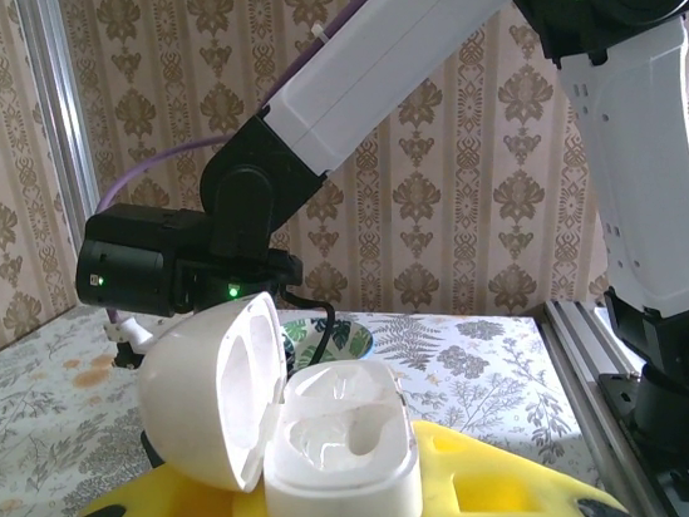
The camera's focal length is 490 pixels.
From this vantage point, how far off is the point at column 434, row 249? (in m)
0.724 metres.
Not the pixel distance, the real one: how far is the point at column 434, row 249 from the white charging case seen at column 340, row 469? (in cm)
68.1 centimetres.
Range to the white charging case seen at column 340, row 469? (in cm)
5.8 centimetres.
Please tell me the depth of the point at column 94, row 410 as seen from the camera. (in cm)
50.6 centimetres.
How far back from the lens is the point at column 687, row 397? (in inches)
14.7 inches.
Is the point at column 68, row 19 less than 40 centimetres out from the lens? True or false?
False.
